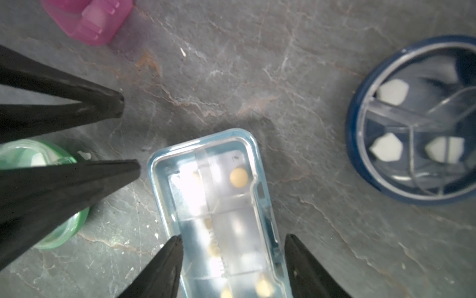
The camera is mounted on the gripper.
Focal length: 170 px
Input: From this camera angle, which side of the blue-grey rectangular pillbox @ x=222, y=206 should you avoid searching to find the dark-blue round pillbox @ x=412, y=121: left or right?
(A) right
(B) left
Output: B
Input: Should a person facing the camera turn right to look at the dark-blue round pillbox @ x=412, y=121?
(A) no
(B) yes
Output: A
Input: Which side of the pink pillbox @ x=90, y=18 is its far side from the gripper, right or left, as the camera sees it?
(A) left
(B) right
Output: A
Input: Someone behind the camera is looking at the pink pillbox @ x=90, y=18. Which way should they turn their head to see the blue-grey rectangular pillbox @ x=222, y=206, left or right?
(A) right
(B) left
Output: A
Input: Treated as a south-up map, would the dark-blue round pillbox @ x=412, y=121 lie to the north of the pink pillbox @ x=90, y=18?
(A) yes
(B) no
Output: A
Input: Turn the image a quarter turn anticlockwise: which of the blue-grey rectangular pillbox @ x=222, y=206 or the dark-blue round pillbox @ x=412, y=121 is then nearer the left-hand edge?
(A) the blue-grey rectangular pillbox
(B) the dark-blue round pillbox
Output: B
